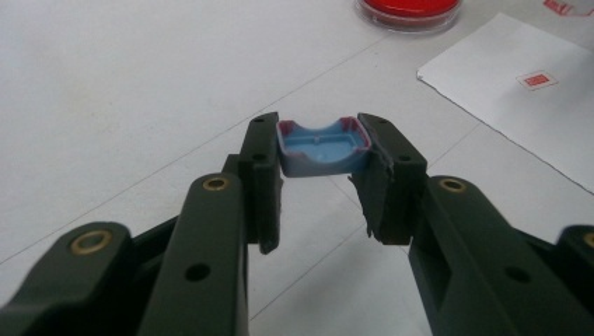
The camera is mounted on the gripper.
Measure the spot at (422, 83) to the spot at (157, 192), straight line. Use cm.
My estimate is 17.1 cm.
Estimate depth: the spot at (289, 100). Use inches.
Looks like 7.5 in.
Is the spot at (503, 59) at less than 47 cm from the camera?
Yep.
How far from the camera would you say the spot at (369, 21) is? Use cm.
It's roughly 23.4 cm from the lens.
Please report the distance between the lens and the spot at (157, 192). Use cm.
Roughly 15.7 cm from the viewpoint.
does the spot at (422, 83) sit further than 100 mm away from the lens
Yep.
